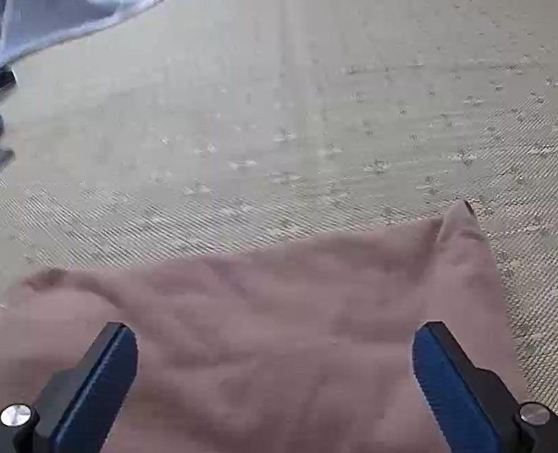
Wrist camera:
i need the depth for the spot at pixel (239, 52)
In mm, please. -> Around 441 mm.
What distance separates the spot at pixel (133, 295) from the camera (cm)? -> Roughly 22.8 cm from the viewpoint.
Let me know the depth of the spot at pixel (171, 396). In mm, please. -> Looks like 182 mm.
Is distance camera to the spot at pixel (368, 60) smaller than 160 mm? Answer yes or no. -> no
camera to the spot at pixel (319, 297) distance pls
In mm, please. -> 212 mm from the camera.
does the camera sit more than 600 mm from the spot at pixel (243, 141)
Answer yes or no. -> no
